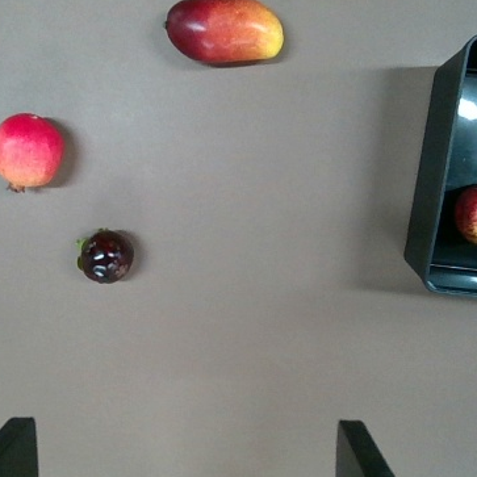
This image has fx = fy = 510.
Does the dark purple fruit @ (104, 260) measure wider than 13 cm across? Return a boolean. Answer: false
